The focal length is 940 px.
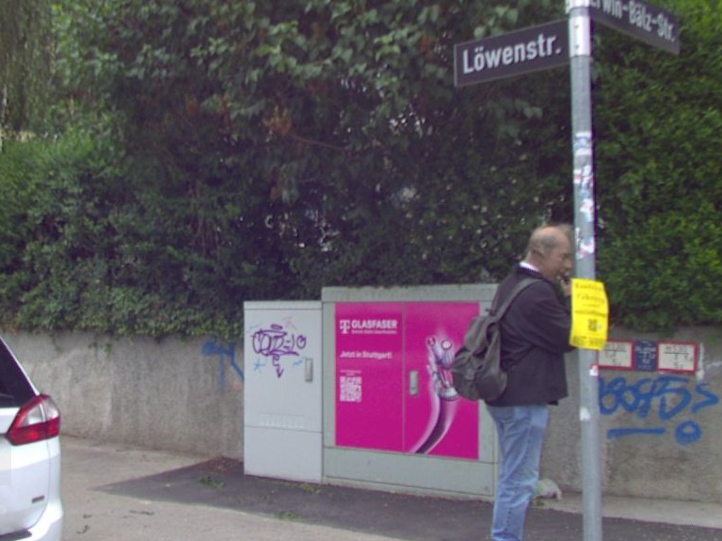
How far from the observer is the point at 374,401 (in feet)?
23.3

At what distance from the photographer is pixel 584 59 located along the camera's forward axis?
4384mm

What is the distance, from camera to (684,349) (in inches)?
266

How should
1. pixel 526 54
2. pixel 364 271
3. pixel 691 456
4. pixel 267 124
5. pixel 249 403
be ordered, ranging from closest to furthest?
pixel 526 54, pixel 267 124, pixel 691 456, pixel 364 271, pixel 249 403

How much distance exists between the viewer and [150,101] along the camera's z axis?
24.6 feet

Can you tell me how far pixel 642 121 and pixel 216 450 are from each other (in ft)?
14.7

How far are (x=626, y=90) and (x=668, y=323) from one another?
1.54 m

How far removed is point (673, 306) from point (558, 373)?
2.05 meters

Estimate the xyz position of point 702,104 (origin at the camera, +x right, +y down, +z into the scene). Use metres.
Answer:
(2.12, -1.01, 6.43)

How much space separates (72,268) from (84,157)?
4.13 ft

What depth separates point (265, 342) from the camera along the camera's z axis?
7.60 metres

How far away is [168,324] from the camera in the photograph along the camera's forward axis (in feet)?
28.4

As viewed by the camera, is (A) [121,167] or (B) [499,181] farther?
(A) [121,167]

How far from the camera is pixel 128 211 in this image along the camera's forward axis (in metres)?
9.16

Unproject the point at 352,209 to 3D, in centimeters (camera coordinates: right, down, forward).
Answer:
(-8, -42, 672)

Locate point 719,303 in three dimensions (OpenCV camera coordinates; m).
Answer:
(2.28, 0.22, 6.57)

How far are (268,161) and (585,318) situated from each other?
3.60 meters

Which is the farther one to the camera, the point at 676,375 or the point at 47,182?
the point at 47,182

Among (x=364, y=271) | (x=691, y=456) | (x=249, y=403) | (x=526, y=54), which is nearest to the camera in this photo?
(x=526, y=54)

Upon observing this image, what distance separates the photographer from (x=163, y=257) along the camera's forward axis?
29.8 feet

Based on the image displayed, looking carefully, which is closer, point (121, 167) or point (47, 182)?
point (121, 167)

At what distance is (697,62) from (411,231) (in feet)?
6.88

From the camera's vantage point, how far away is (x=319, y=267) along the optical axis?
24.7 ft
